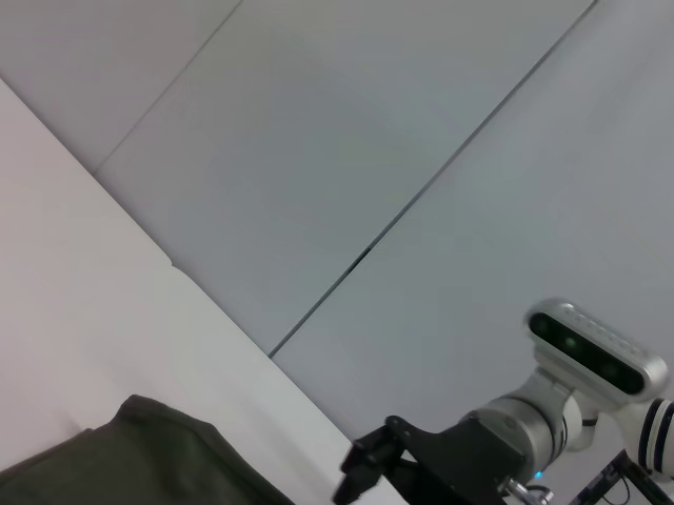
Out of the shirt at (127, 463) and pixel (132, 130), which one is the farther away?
pixel (132, 130)
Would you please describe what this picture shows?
A dark olive-green piece of cloth lies on a white surface in front of grey panels, with a robot arm carrying a black gripper and a camera-like device at the lower right.
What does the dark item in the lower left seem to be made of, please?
It seems to be made of fabric.
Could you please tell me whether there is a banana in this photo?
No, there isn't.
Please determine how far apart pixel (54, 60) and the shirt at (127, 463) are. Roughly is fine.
0.77 m
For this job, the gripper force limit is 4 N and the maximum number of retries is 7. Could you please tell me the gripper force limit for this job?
The gripper force limit is 4 N.
